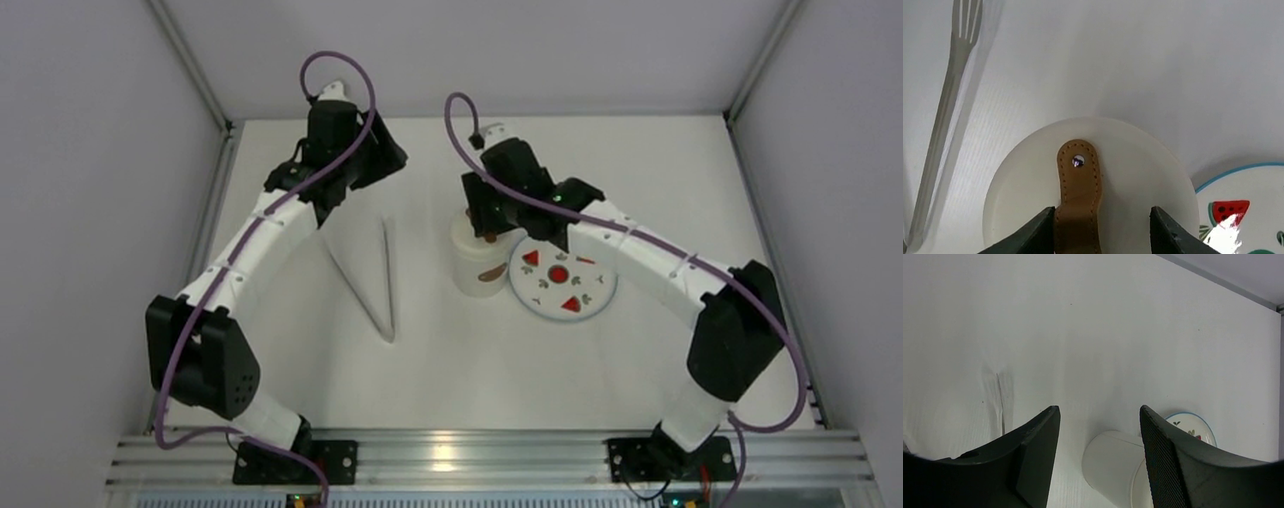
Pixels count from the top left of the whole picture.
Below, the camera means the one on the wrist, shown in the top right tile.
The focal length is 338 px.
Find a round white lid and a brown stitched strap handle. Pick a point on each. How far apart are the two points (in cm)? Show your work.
Round white lid: at (1131, 182), depth ≈ 14.5 cm
Brown stitched strap handle: at (1082, 226), depth ≈ 13.6 cm
Offset in the image plane ≈ 2.7 cm
Depth offset = 14.5 - 13.6 = 0.9 cm
Distance = √(offset in the image plane² + depth offset²) = √(2.7² + 0.9²) = 2.8 cm
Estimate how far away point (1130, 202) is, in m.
0.15
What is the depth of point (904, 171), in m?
0.33
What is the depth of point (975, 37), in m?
0.32
